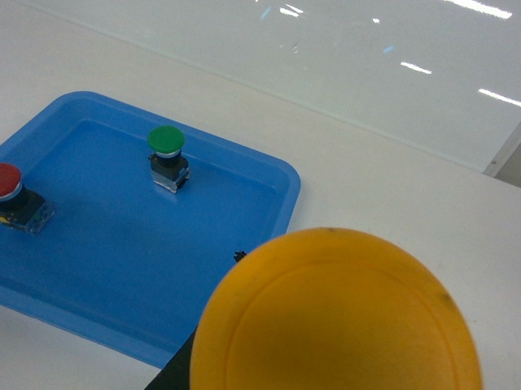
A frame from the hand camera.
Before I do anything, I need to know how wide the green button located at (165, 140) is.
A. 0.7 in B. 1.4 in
B
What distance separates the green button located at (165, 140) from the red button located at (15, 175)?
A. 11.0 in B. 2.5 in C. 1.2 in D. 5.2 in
D
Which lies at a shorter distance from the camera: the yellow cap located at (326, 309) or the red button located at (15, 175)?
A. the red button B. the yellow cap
B
